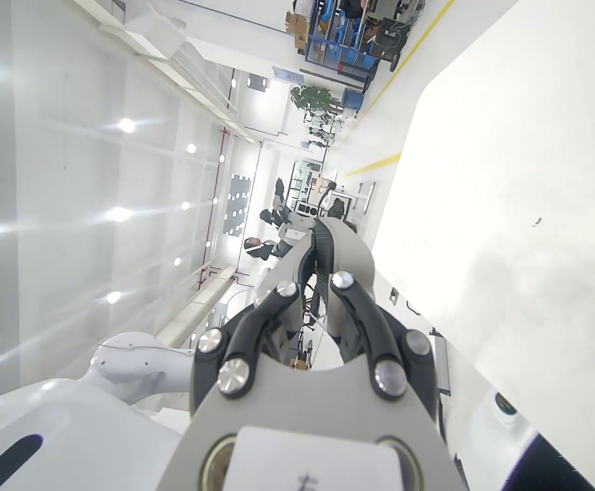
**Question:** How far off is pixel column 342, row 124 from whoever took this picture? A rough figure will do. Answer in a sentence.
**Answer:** Pixel column 342, row 124 is at a depth of 5.6 m.

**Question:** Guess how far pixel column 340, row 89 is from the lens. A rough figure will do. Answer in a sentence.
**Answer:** From the lens, pixel column 340, row 89 is about 4.7 m away.

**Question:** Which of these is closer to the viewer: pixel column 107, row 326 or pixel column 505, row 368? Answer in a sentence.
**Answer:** Looking at pixel column 107, row 326 and pixel column 505, row 368, what sits nearer the lens is pixel column 505, row 368.

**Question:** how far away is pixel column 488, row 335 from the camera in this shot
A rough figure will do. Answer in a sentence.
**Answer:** Pixel column 488, row 335 appears at a camera distance of 0.3 m.

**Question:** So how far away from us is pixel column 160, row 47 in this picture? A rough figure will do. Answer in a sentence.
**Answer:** From where the picture was taken, pixel column 160, row 47 is about 3.8 m away.

